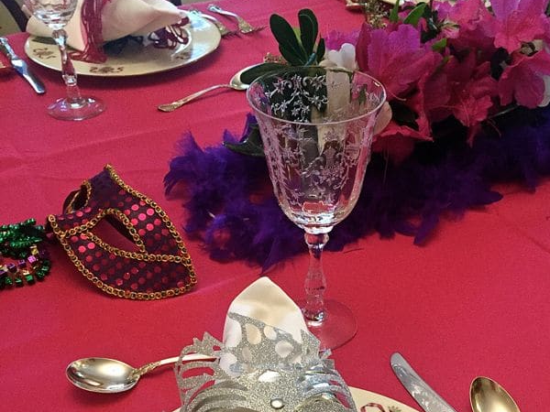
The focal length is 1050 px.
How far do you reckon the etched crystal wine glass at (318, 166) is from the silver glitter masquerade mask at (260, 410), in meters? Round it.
about 0.21 m

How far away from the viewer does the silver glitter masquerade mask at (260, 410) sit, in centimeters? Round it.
about 56 cm

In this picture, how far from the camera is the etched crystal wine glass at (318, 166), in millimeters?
about 714 mm

